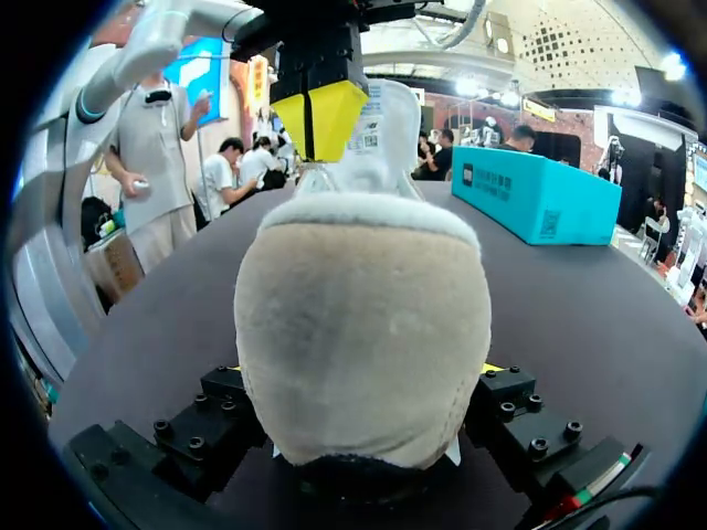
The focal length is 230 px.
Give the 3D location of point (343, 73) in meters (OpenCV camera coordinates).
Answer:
(-0.011, -0.084, 0.072)

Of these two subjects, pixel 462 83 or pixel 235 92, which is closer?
pixel 235 92

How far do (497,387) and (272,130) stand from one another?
537.4 centimetres

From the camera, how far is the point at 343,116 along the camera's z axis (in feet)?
0.28

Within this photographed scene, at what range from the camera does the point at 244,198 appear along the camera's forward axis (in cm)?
161.7

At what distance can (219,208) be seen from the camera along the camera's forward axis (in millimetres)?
1425

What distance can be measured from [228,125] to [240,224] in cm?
371.4

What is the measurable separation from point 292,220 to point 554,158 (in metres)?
6.33

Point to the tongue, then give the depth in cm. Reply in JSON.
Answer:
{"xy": [381, 123], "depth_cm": 12.1}

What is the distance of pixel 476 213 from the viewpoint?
44.0 cm

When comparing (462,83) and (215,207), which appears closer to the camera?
(215,207)

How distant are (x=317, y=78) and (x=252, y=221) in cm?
44.3

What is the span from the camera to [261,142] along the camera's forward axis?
2200mm

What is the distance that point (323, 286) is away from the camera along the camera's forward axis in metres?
0.05

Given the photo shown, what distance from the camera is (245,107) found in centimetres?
300.0

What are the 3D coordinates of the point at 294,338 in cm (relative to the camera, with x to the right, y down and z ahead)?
(-1.6, 1.5, 4.7)

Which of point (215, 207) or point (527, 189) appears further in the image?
point (215, 207)

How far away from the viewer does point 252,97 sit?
3.11m
